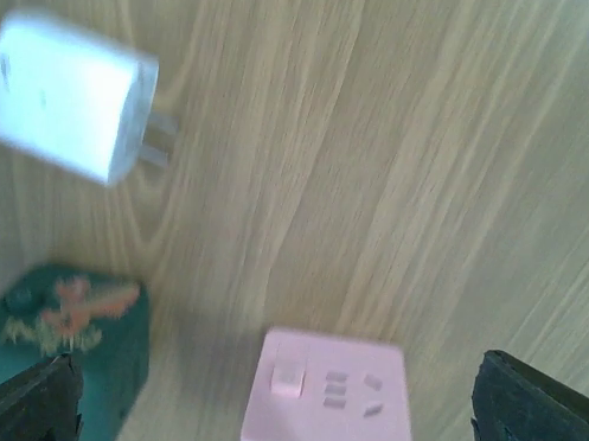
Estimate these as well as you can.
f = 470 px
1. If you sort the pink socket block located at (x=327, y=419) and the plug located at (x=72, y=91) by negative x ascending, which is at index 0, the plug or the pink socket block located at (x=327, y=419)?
the pink socket block
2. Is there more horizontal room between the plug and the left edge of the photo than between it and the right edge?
no
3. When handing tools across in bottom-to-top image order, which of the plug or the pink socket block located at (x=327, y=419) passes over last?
the plug
